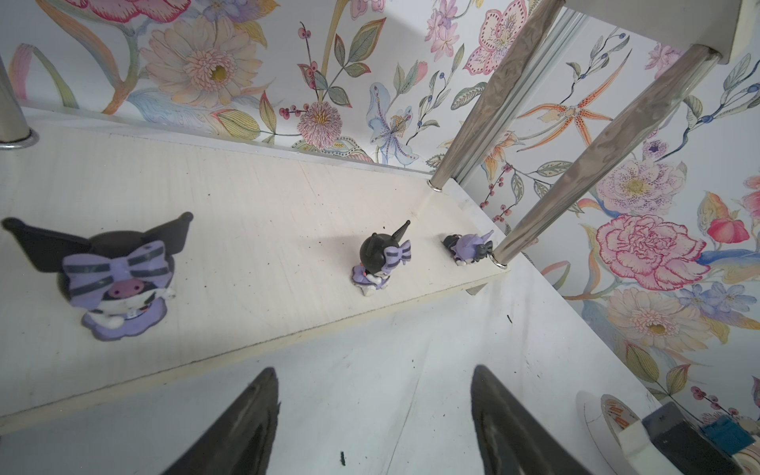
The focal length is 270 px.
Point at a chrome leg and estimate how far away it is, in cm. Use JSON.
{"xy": [576, 181], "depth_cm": 31.0}
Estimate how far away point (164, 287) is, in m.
0.122
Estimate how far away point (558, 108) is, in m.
0.630
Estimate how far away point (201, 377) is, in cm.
19.3
